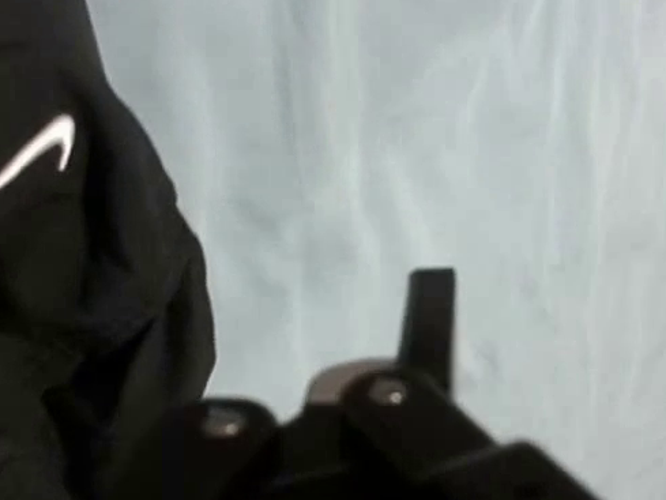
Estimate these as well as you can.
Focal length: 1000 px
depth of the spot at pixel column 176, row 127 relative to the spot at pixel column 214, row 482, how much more About 320 mm.
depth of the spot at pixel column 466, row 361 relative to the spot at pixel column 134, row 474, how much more About 484 mm.
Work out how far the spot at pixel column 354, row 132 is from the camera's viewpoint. About 498 mm.
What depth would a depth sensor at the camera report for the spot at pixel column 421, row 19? About 516 mm.
